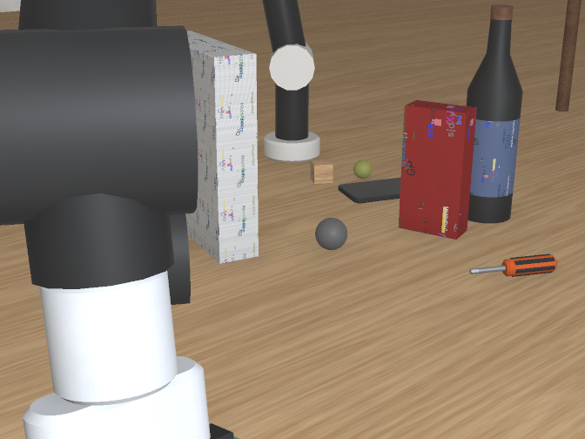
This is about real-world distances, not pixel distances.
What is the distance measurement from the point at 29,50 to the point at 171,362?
0.159 metres

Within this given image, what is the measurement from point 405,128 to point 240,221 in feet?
0.865

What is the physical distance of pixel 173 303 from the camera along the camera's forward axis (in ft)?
2.204

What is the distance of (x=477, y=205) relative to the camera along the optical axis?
4.037 ft

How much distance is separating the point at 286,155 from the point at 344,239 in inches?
16.42

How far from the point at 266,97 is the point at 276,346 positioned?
46.81 inches

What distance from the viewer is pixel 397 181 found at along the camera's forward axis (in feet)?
4.561

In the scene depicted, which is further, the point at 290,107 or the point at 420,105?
the point at 290,107

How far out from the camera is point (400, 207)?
1205 millimetres

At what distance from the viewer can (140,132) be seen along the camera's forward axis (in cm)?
36.6

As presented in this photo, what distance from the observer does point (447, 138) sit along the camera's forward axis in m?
1.138

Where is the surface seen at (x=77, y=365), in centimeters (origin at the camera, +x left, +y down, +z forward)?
(9.8, 6.7, 39.4)

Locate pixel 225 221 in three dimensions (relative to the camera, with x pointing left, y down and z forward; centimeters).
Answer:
(8.3, 0.3, 107.8)

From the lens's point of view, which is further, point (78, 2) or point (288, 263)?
point (288, 263)

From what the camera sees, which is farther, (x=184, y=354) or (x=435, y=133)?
(x=435, y=133)

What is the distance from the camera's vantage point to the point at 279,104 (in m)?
1.510

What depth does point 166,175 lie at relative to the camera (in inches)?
14.80

